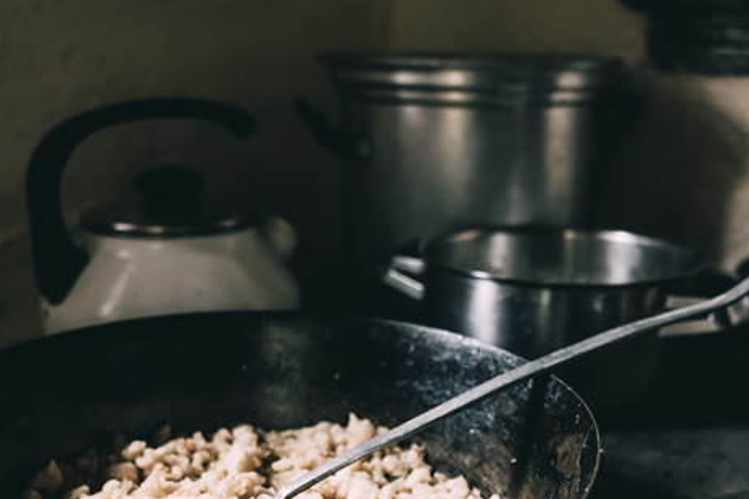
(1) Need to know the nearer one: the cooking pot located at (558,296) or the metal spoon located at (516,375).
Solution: The metal spoon
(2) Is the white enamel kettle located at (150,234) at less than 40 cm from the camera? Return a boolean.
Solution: False
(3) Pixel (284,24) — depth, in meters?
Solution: 0.929 m
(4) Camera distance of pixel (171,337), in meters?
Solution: 0.670 m
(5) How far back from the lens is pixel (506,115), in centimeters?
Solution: 80.6 cm
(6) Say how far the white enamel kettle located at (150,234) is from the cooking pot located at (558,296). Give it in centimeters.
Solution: 25.6 cm
